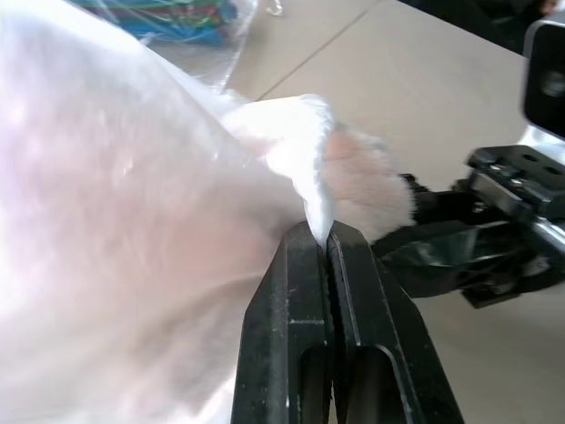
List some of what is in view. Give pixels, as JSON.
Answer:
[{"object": "drawstring bag", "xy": [130, 221]}]

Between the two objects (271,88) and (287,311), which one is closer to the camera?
(287,311)

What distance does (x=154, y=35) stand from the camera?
0.326 metres

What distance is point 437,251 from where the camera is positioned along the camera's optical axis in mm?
121

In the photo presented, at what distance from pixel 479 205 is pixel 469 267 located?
0.128 ft

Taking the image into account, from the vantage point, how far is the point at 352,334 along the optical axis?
5.8 cm

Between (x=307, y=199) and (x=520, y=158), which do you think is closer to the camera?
(x=307, y=199)

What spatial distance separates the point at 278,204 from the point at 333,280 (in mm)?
32

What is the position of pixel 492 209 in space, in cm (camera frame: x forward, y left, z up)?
(14.9, -8.8, 0.1)

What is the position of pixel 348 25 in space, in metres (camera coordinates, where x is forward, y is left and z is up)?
(0.450, -0.083, 0.236)

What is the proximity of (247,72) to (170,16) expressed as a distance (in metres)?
0.098

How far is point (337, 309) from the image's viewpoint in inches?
2.49

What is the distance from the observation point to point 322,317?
0.196ft

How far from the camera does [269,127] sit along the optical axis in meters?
0.105

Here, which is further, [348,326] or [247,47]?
[247,47]

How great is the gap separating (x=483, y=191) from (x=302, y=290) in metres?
0.121

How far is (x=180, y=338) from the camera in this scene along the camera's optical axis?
92 mm

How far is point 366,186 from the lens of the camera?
11.5cm
